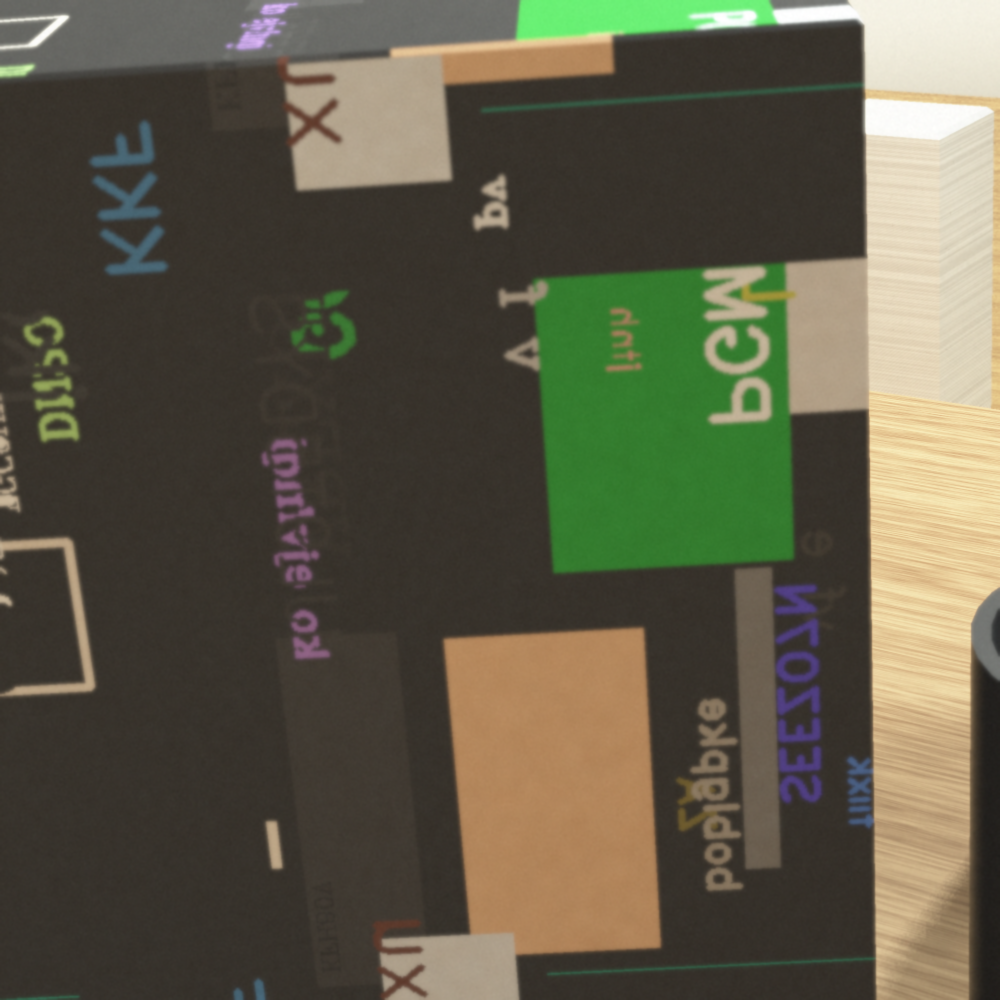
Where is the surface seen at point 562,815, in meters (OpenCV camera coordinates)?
(0.009, 0.046, 0.326)

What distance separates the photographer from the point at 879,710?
0.550 metres

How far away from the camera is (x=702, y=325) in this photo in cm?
29.8

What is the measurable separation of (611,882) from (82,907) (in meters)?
0.078

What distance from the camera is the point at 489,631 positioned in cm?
31.5

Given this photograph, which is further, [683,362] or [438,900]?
[438,900]

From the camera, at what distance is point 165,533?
1.019 feet

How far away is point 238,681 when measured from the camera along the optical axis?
31.9cm

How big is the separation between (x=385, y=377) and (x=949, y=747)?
0.270m

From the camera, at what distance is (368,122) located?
11.36 inches

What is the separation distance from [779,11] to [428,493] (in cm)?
7.9

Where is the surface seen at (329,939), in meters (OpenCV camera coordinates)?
(-0.025, 0.065, 0.335)

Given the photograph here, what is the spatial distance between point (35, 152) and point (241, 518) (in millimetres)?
56

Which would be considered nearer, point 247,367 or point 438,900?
point 247,367

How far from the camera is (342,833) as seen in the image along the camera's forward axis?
328 millimetres

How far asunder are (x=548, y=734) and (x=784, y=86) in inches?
3.83

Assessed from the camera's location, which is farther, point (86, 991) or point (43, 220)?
point (86, 991)

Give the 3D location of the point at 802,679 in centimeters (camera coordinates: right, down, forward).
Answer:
(4.2, 2.5, 31.7)

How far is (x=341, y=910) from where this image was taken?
333 mm

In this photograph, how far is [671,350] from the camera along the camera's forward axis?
0.299 meters

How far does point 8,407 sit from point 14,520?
1.7 centimetres
